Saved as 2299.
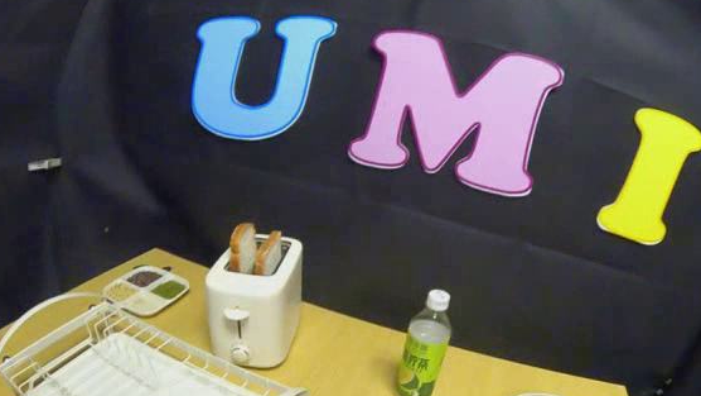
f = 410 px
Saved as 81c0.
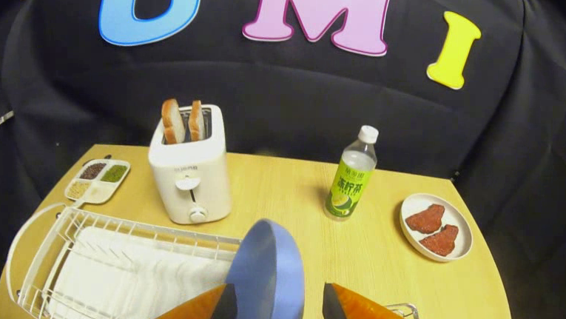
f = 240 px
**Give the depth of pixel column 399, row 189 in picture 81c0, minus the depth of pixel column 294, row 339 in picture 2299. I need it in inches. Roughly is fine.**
-5 in

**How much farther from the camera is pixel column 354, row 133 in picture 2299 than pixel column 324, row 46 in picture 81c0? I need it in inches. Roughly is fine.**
11 in

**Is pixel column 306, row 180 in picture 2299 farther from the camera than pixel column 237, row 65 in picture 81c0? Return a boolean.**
True

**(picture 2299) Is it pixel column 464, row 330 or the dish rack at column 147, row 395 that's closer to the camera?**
The dish rack at column 147, row 395

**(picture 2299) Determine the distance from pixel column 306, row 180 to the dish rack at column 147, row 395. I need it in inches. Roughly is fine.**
~21 in

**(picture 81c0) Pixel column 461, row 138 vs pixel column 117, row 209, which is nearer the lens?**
Pixel column 117, row 209

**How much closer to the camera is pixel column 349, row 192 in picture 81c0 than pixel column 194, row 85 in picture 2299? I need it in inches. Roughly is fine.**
18 in

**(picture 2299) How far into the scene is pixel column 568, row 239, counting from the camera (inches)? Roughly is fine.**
~28 in

